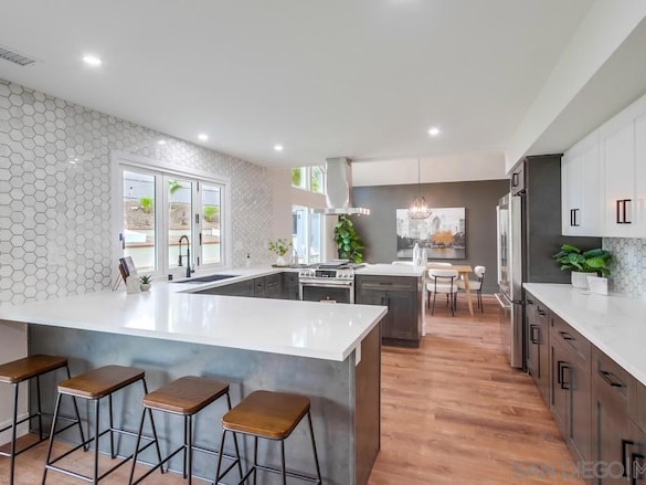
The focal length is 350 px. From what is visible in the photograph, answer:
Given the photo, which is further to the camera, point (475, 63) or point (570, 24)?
point (475, 63)

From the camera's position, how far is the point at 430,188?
25.6 feet

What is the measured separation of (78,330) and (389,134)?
121 inches

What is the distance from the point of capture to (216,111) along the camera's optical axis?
2895 mm

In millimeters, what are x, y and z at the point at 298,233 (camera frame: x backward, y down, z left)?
(-7166, -182, 493)

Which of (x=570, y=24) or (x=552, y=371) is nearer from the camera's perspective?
(x=570, y=24)

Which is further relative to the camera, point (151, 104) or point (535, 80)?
point (151, 104)

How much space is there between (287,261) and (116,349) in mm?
3772

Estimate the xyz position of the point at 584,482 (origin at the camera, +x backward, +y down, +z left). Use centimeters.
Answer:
(-179, 125, -137)

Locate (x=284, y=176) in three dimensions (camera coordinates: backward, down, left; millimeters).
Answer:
(-5786, -1099, 635)

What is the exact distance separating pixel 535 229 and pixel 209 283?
2.95 metres

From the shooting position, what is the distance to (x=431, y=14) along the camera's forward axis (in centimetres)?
162

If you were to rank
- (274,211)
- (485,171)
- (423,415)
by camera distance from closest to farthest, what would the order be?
1. (423,415)
2. (274,211)
3. (485,171)

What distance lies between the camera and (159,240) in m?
3.49

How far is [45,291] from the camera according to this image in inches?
97.7

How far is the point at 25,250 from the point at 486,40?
10.2 ft

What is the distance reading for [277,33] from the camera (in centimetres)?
179

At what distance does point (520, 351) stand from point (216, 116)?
352cm

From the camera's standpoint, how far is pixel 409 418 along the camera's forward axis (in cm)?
252

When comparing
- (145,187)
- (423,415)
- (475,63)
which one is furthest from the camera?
(145,187)

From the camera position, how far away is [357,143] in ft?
12.8

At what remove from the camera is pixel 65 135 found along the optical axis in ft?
8.54

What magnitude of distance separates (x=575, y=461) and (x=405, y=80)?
2.49m
